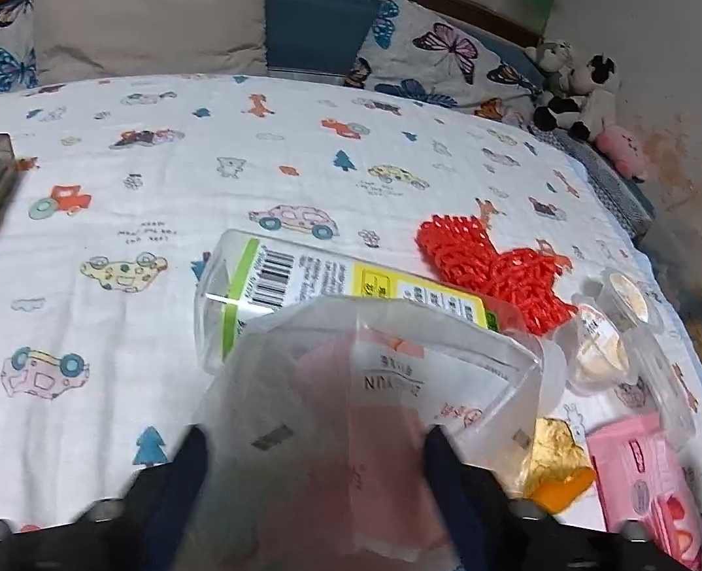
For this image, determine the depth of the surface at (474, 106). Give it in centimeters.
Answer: 106.6 centimeters
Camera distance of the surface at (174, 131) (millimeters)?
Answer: 288 millimeters
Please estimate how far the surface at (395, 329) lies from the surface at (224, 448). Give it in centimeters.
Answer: 6.1 centimeters
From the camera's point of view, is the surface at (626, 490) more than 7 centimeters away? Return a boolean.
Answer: true
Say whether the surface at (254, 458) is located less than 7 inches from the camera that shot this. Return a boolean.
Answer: true
